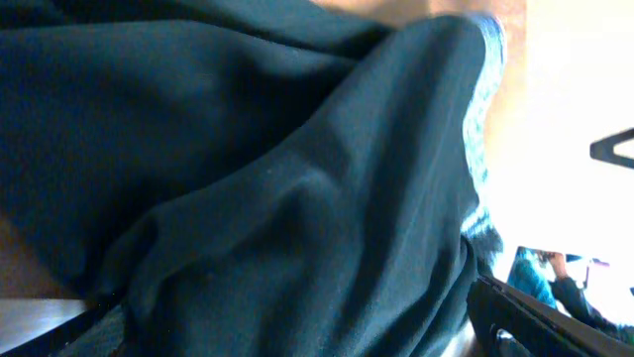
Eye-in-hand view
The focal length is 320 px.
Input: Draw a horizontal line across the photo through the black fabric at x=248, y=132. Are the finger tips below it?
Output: Yes.
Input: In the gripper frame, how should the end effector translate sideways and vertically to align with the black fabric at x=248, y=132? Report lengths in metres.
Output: Go 0.027 m to the left and 0.034 m up.
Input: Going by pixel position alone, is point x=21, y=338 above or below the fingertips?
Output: In the photo, point x=21, y=338 is below the fingertips.
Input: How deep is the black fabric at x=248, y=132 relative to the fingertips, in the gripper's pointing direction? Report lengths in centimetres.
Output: About 4.9 cm along the axis.
